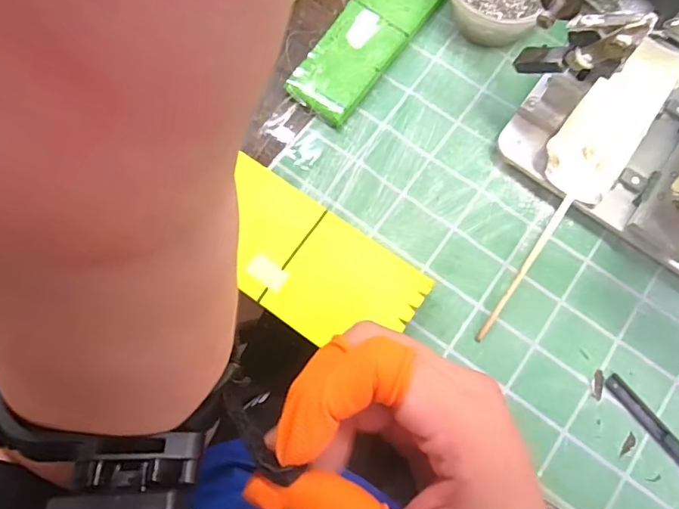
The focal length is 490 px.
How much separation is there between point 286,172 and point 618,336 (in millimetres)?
279

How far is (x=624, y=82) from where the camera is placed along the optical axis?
0.350 metres

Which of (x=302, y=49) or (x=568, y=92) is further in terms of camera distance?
(x=302, y=49)

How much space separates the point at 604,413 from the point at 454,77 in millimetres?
283

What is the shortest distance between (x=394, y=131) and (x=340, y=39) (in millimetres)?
89

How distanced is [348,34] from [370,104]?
6.1 cm

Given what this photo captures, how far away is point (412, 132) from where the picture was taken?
0.390 meters

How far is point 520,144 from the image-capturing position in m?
0.362

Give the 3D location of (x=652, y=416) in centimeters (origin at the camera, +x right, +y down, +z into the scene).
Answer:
(21.9, 11.3, 33.1)

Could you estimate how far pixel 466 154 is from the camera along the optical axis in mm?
384

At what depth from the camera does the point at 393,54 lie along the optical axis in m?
0.397

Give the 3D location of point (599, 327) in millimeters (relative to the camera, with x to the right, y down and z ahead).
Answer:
(191, 54, 348)

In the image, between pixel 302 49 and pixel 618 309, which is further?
pixel 302 49

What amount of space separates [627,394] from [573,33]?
245mm

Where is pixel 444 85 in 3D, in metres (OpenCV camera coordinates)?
(0.089, -0.142, 0.399)

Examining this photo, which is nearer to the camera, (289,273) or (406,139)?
(289,273)

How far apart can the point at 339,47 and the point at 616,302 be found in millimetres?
295

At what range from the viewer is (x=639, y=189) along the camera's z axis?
343 mm

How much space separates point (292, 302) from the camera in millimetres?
342

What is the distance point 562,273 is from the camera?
14.10 inches

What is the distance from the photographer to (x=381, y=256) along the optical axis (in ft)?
1.136
